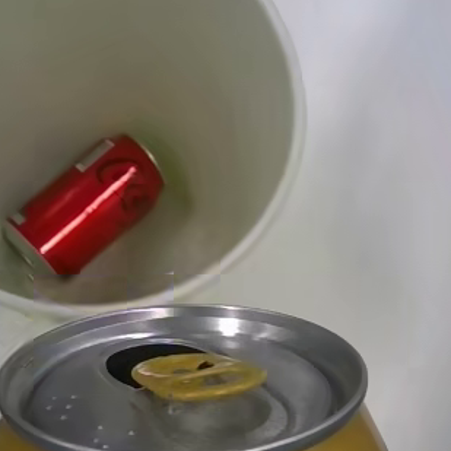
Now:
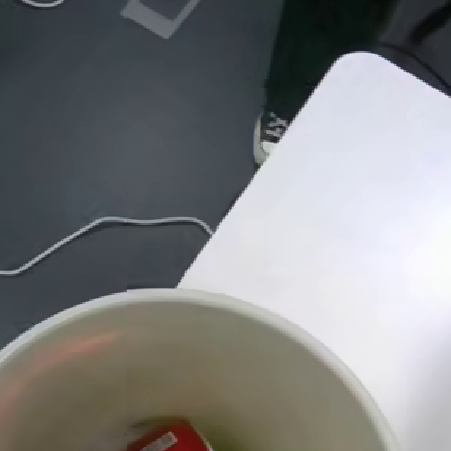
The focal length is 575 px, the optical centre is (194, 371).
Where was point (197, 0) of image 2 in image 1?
out of view
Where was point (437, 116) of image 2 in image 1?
out of view
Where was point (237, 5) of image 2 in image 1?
out of view
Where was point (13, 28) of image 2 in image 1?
out of view
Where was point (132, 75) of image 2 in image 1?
out of view
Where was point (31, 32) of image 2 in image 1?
out of view
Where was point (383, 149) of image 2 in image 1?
out of view
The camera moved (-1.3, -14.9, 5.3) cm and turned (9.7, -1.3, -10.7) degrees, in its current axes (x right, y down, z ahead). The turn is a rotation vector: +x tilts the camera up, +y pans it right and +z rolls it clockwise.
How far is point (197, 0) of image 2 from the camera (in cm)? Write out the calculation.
In image 1: out of view, so can't triangulate
Estimated depth ≈ 167.4 cm
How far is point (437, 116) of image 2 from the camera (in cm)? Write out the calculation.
In image 1: out of view, so can't triangulate
Estimated depth ≈ 61.3 cm
